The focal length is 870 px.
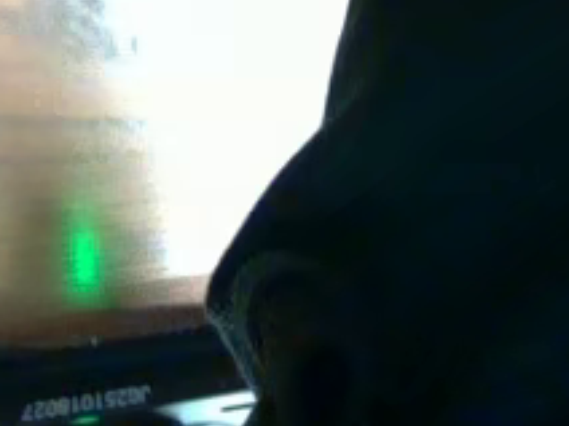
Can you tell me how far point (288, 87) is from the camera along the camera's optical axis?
218mm

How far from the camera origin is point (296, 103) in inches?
8.82

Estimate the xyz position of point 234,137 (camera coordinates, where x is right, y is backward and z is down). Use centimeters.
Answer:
(-1.3, -23.3, -2.0)

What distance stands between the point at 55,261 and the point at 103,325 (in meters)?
0.05

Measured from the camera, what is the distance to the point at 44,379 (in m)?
0.32

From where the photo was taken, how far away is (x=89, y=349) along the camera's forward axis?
1.084 feet

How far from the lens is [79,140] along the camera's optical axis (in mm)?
225

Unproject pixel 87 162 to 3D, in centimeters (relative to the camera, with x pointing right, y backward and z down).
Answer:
(-5.2, -23.4, -1.4)

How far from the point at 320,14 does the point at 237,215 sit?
0.09m

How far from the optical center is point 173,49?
0.20m

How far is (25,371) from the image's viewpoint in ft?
1.07

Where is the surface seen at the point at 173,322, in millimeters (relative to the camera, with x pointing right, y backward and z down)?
(-40, -328, 40)

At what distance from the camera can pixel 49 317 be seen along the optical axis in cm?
30.9

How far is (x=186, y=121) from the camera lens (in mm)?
225
